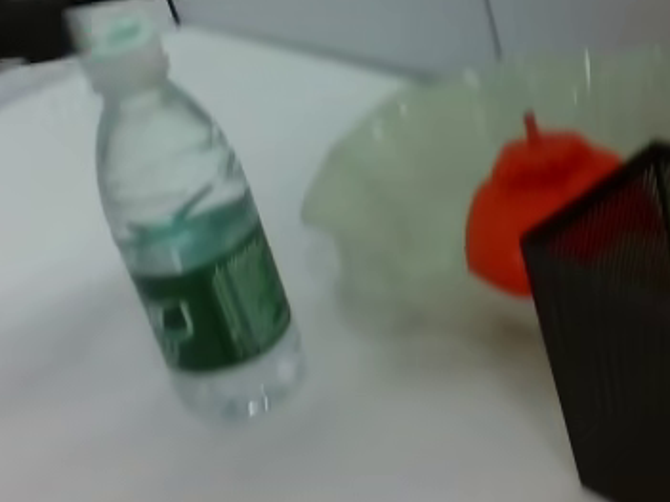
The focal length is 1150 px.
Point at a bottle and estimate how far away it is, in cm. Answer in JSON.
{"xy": [172, 184], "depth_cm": 46.2}
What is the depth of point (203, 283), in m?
0.474
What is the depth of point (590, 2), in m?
0.630
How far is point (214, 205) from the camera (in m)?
0.468
